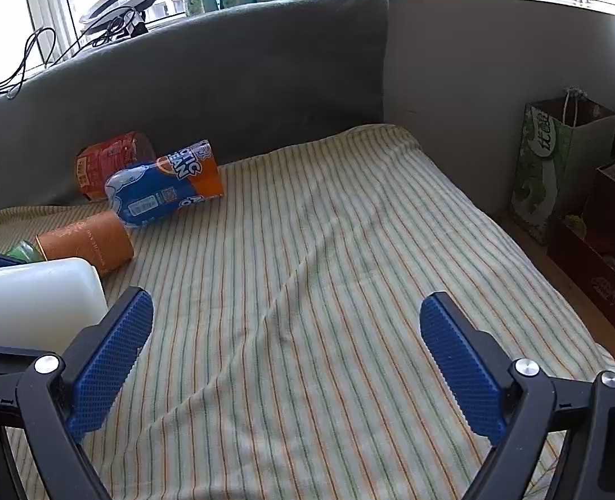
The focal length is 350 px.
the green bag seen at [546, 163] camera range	47.9 cm.
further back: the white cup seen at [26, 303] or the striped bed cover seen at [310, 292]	The striped bed cover.
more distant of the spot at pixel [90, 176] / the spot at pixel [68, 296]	The spot at pixel [90, 176].
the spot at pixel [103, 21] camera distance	47.9 cm.
